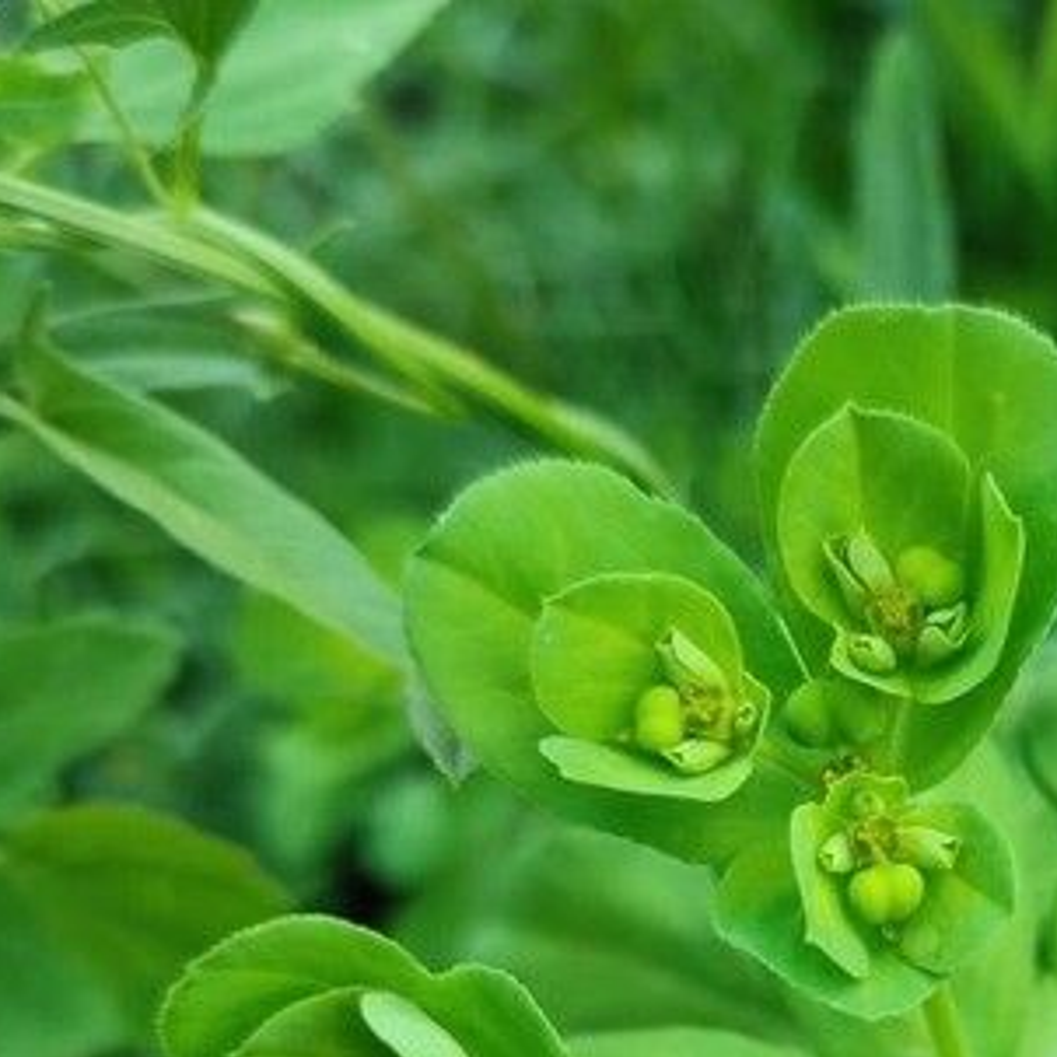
**So how far is pixel (x=740, y=901) from the cup-shaped bract located at (x=925, y=509)?**
0.5 in.

**So how far is pixel (x=505, y=575) from the green leaf located at (x=985, y=428)?**
0.6 in.

**So how far is pixel (x=866, y=740) from pixel (x=547, y=729)?**
0.4 in.

